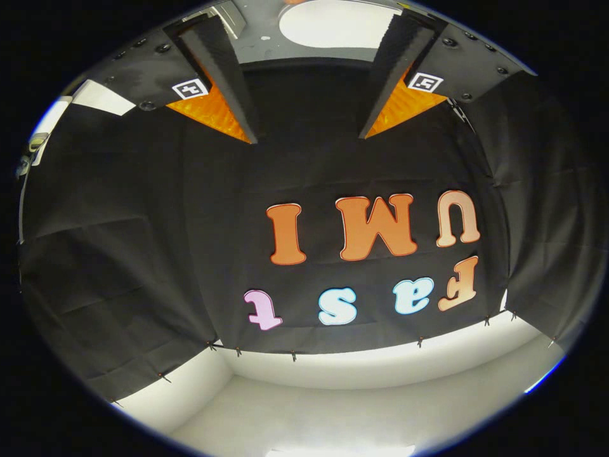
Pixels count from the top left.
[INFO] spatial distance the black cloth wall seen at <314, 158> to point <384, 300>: 0.884 meters.
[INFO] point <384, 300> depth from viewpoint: 0.965 meters.
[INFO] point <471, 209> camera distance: 0.871 meters.
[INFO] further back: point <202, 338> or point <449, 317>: Point <202, 338>.
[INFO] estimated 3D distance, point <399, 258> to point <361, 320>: 0.444 meters.
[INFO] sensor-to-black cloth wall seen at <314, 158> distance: 0.911 meters.
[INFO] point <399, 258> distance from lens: 0.923 meters.
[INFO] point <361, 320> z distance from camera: 1.001 meters.
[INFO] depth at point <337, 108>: 0.881 meters.
